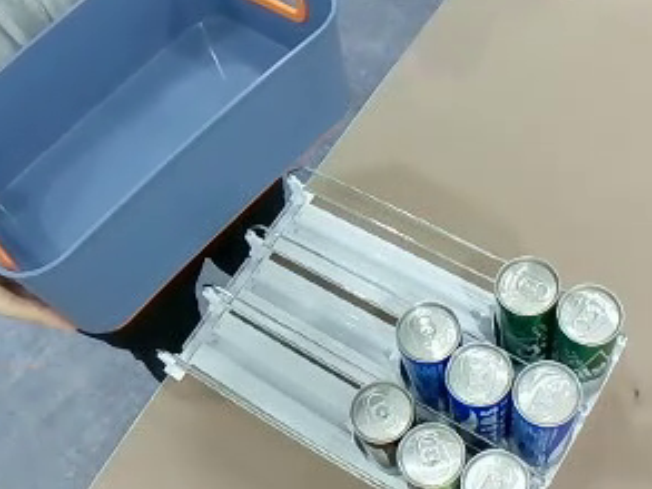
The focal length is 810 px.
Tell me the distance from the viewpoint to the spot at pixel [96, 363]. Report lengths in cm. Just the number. 182.8
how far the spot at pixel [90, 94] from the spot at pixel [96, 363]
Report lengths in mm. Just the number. 1294
